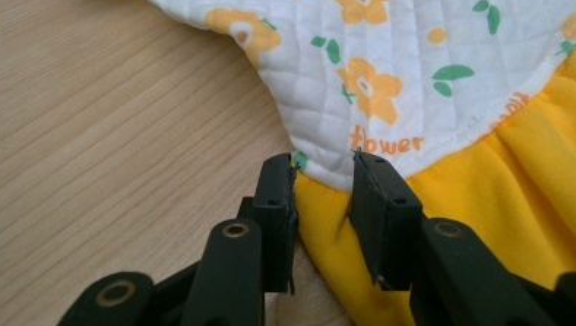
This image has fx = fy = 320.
Of point [426, 163] and point [56, 6], the camera is closer to point [426, 163].
Of point [107, 21] and point [363, 27], the camera is closer to point [363, 27].
Of point [402, 78] and point [167, 85], the camera is closer to point [402, 78].
In this image, the depth of point [335, 271] is roughly 89 mm.
The 3D distance between point [402, 78] and point [107, 21] comes to 149 mm.
The real-world distance between point [363, 27] and point [167, 85] is approximately 88 mm.
